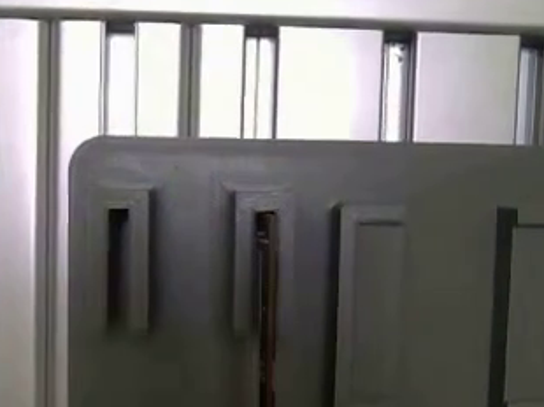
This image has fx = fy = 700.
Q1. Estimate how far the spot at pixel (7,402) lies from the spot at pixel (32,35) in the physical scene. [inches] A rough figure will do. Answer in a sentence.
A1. The 3D distance between the spot at pixel (32,35) and the spot at pixel (7,402) comes to 4 inches.

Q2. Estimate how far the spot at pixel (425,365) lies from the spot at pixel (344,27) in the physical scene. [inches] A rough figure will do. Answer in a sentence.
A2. The 3D distance between the spot at pixel (344,27) and the spot at pixel (425,365) comes to 4 inches.

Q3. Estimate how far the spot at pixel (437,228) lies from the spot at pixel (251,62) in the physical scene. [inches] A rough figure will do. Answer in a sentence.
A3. The 3D distance between the spot at pixel (251,62) and the spot at pixel (437,228) comes to 3 inches.

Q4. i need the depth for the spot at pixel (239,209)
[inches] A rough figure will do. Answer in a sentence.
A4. From where the picture was taken, the spot at pixel (239,209) is about 7 inches away.

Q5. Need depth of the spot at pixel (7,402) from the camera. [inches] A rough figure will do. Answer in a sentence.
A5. The spot at pixel (7,402) appears at a camera distance of 7 inches.

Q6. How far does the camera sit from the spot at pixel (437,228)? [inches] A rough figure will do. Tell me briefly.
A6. The spot at pixel (437,228) sits 8 inches from the camera.

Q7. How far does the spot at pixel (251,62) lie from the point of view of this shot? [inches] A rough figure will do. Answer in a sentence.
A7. Looking through the camera, the spot at pixel (251,62) is about 8 inches away.

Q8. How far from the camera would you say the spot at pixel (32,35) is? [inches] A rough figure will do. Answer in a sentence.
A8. Looking through the camera, the spot at pixel (32,35) is about 8 inches away.

